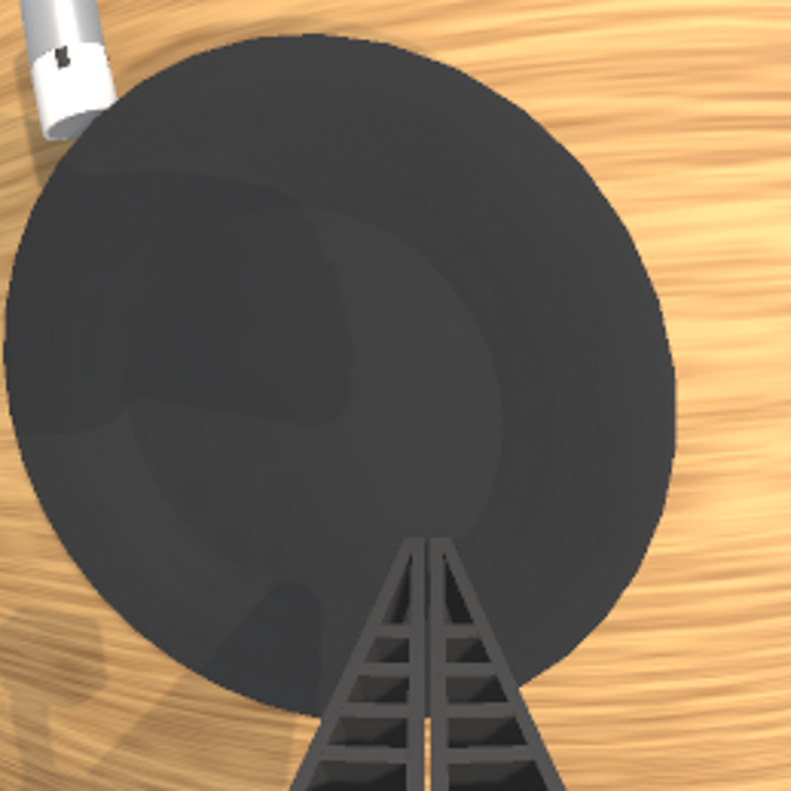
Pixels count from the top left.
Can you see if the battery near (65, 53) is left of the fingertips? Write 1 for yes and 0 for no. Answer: 1
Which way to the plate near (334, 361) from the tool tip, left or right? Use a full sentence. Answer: With respect to the fingers, the plate near (334, 361) is located on the left.
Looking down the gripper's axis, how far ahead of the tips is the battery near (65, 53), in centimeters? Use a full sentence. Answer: To be level with the battery near (65, 53), the gripper must still advance 10.7 cm.
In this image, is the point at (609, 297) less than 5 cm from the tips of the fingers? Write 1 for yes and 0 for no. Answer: 0
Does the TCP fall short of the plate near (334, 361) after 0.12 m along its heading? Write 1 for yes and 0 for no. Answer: 0
